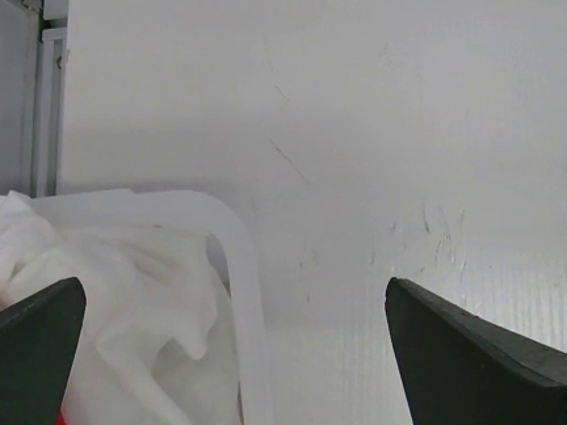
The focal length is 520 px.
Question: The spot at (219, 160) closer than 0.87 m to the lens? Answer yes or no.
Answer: yes

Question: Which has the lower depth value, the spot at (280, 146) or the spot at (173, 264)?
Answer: Pretty sure it's the spot at (173, 264).

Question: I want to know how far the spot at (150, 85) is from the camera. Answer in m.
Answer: I'd estimate 0.373 m.

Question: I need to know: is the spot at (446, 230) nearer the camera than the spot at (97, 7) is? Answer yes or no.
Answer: yes

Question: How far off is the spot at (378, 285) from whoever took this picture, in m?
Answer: Close to 0.326 m.

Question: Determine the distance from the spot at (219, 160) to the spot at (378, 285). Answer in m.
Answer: They're about 0.135 m apart.

